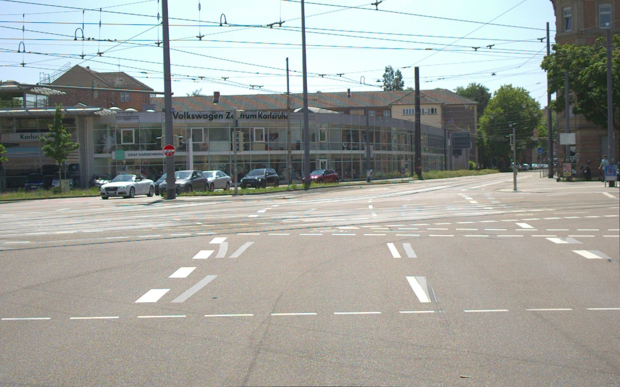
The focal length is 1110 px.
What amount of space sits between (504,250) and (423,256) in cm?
197

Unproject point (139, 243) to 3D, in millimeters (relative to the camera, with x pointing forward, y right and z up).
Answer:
(21714, -3314, -1054)

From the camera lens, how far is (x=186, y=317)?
11696mm

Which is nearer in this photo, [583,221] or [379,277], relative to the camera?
[379,277]

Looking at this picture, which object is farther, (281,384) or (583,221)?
(583,221)

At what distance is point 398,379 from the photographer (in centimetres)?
818

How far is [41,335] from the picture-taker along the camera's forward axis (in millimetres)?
10452

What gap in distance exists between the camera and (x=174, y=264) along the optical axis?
17891 mm

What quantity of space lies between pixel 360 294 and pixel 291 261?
4703 millimetres

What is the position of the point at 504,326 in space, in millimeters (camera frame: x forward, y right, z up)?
(11019, 1960, -1353)

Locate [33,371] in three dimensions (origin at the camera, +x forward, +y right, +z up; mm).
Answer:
(8523, -2115, -1390)

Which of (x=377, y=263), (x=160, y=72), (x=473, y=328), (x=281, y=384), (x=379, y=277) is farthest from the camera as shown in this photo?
(x=160, y=72)

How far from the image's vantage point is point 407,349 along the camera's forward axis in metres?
9.64

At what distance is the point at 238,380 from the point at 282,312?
3.98m

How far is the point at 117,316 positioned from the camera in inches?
465

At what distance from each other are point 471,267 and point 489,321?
5.92m

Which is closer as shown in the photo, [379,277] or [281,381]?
[281,381]

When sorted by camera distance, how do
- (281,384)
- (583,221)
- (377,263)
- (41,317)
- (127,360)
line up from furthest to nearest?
(583,221), (377,263), (41,317), (127,360), (281,384)

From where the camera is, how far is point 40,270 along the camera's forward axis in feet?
55.9

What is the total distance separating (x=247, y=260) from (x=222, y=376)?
33.4 ft

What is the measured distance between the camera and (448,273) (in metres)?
16.5

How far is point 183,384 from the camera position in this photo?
7990mm

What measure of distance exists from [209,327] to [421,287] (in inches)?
170
